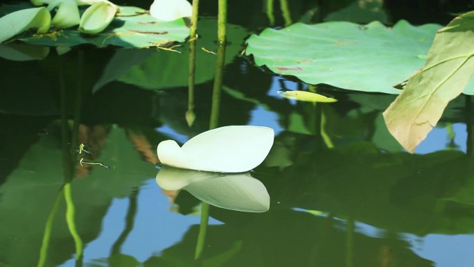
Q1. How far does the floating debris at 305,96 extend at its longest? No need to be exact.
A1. 6cm.

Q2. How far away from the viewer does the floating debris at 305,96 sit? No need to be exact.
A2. 115cm.

